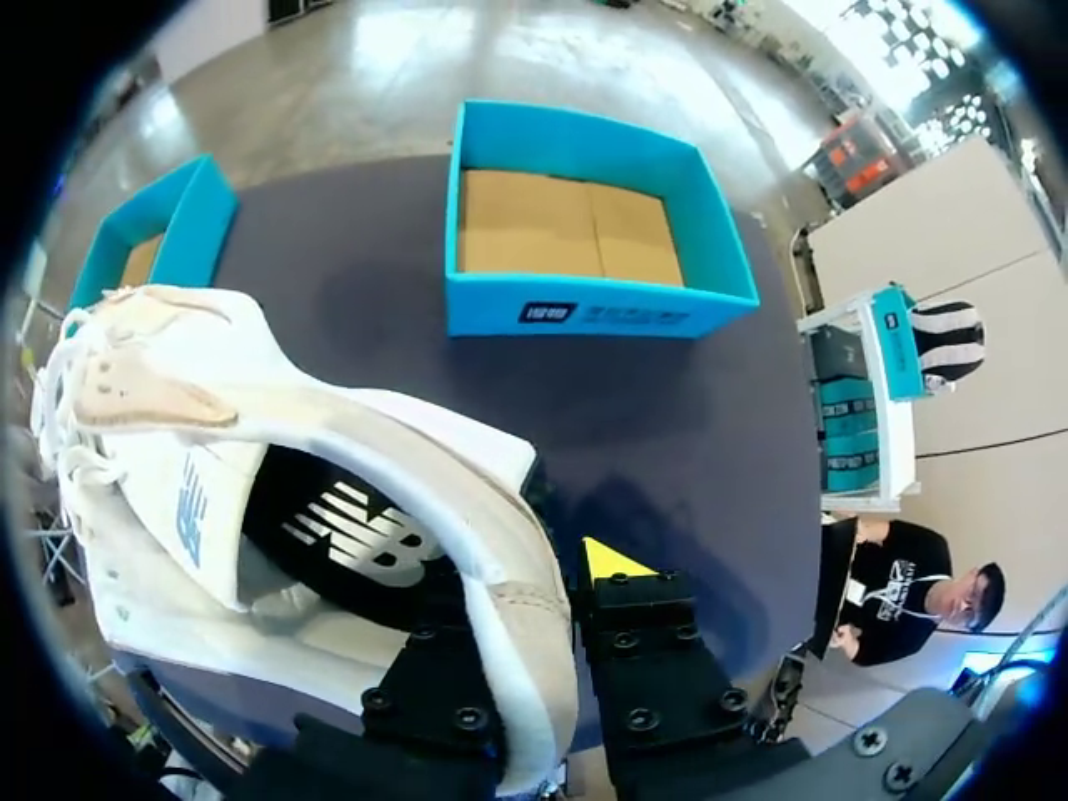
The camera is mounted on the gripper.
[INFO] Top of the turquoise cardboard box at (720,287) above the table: 13.7 centimetres
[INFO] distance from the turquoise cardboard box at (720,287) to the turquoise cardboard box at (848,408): 112.5 centimetres
